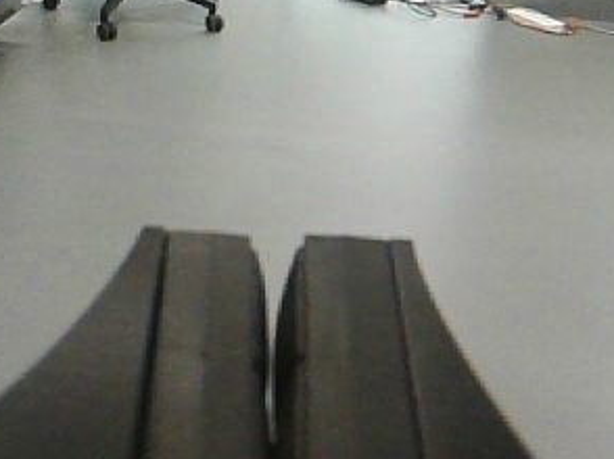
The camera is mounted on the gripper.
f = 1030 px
Find the depth of pixel (3,61). Measure in feet. From where the picture was taken, pixel (3,61) is about 9.4 feet away.
How far away from the viewer does pixel (443,205) sit in feet? Pixel (443,205) lies at roughly 7.5 feet from the camera.
Give me the direct distance from pixel (111,13) to pixel (443,205). Measure in feet. Taking depth into account, pixel (111,13) and pixel (443,205) are 4.6 feet apart.
How far away from the viewer does pixel (274,449) sit in feet? The depth of pixel (274,449) is 0.3 feet.
